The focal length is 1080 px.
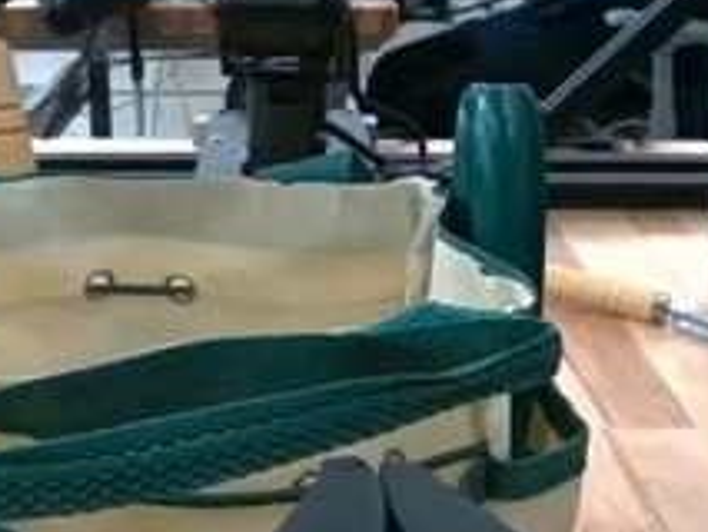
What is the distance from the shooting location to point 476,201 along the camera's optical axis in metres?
0.276

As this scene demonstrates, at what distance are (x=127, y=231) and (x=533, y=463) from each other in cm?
15.2

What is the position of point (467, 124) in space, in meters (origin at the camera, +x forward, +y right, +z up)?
(0.281, 0.028, 0.036)

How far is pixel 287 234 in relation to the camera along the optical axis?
12.52 inches

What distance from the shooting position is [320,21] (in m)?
0.697

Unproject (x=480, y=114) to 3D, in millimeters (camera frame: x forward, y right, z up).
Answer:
(278, 31, 38)

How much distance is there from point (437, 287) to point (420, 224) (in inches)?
0.89

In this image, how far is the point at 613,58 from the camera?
2.497 ft

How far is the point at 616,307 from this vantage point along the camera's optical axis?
61.2 cm

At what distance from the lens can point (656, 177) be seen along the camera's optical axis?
81.0 centimetres

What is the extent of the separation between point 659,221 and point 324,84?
25.1 centimetres

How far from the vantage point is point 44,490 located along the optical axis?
0.551 feet

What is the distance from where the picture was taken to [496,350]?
0.677 ft

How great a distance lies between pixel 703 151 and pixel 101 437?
30.63 inches

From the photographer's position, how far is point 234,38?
71.1 cm

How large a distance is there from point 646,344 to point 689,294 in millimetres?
83

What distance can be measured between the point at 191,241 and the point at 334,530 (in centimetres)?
23.5

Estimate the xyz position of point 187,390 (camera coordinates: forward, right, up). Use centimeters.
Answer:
(20.1, -3.2, -2.4)
